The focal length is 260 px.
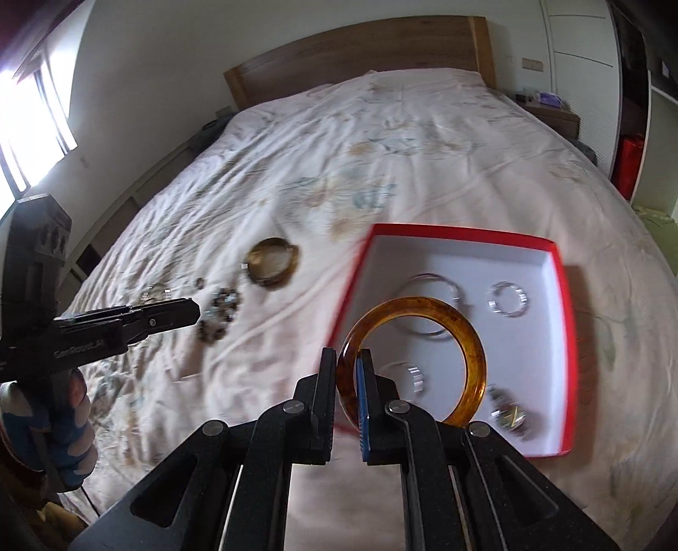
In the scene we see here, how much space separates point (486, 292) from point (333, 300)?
160mm

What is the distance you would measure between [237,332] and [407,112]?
2.681 ft

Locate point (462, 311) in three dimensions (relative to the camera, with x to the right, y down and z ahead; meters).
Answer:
(0.112, 0.022, 0.232)

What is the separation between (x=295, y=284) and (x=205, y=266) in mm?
190

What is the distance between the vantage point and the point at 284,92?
1.447 metres

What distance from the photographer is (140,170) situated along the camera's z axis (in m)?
1.263

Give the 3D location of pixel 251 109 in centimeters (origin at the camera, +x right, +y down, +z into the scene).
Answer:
(-58.6, -111.2, 127.3)

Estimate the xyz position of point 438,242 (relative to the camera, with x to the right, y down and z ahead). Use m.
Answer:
(0.100, -0.050, 0.266)

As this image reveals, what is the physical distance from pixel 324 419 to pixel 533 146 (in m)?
0.611

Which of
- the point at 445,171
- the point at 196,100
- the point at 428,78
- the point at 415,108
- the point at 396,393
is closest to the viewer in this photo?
the point at 396,393

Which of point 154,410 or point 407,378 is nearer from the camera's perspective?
point 407,378

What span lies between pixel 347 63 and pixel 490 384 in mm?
1859

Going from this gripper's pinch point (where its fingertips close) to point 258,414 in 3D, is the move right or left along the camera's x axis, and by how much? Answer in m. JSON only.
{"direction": "left", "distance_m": 0.084}

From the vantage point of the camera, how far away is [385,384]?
0.093m

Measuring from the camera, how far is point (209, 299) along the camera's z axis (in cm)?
33.8

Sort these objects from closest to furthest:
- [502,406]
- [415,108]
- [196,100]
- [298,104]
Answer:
[502,406]
[415,108]
[298,104]
[196,100]

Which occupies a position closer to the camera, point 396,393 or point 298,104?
point 396,393

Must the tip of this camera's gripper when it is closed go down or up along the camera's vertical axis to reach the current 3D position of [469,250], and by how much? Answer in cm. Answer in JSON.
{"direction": "up", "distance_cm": 7.8}

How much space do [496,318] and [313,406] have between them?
0.669 ft

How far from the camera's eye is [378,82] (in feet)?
3.273

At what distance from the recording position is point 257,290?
1.080 feet

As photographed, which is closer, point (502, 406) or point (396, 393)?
point (396, 393)

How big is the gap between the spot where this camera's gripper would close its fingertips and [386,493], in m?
0.120

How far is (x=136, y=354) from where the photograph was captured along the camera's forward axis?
311 mm

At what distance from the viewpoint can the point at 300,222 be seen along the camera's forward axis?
392 millimetres

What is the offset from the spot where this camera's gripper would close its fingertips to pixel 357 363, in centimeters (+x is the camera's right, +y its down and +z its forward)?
(0.4, -0.3, -1.7)

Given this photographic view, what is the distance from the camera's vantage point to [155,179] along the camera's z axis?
1.398 meters
